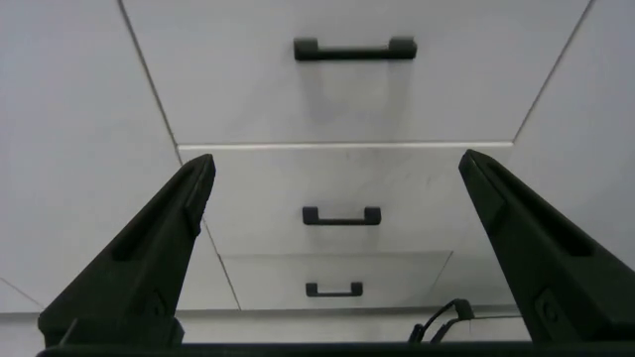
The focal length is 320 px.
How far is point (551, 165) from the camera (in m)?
0.382
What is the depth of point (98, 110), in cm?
33.0
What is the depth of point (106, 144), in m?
0.359
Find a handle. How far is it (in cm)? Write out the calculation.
Location: (400, 50)
Endpoints: (294, 49), (416, 48)
Apparent size = √((416 − 294)² + (49 − 48)²) = 122 px
Actual size ≈ 10.6 cm
Distance = focal length × actual size ÷ apparent size = 320 × 10.6 ÷ 122 = 27.8 cm
